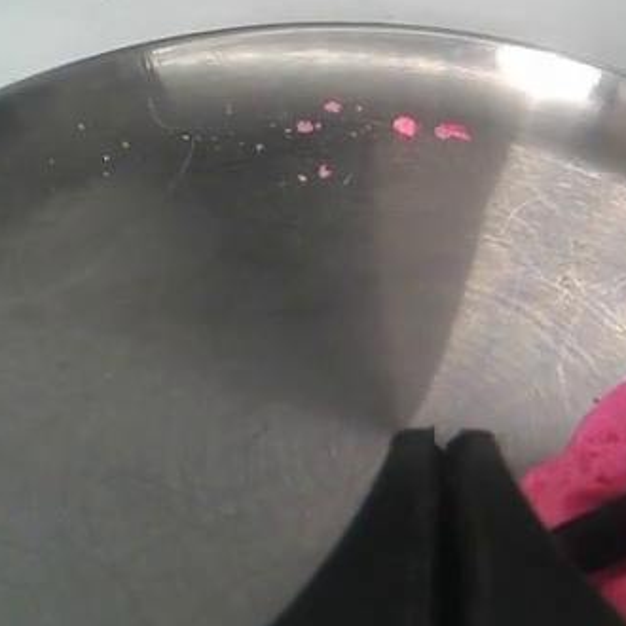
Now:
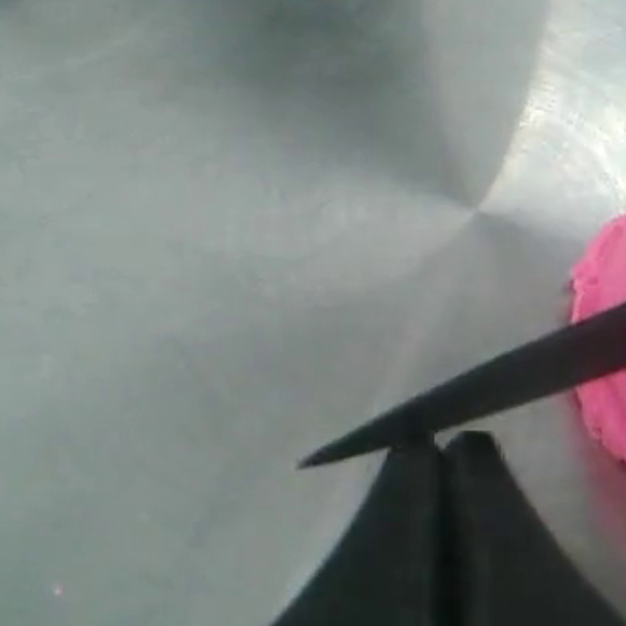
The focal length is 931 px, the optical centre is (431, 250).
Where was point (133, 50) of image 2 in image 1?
[93, 284]
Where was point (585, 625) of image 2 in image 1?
on the gripper
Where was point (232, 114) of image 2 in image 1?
[181, 346]
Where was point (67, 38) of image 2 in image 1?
[32, 273]
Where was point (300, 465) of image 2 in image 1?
out of view
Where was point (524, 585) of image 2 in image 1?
on the gripper
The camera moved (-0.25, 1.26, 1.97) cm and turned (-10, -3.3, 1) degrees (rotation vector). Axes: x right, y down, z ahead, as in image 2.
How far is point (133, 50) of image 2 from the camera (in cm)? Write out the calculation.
In image 1: (93, 284)
Lens distortion: small
Corrected for the turn = (93, 284) rotated by (10, 3.3, -1) degrees = (149, 127)
Shift in y = 127 − 50 = 77 px
Pixels from centre = 127 − 250 = -123 px
Depth = (focal length × move down − pixels from centre × move ahead) ÷ shift = (931 × 1.26 − (-123) × 1.97) ÷ 77 = (1173.06 − (-242.31)) ÷ 77 = 1415.37 ÷ 77 = 18.4 cm
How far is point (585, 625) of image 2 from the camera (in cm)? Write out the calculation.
In image 1: it moves with the camera, so can't triangulate
Depth by eye ≈ 7.5 cm
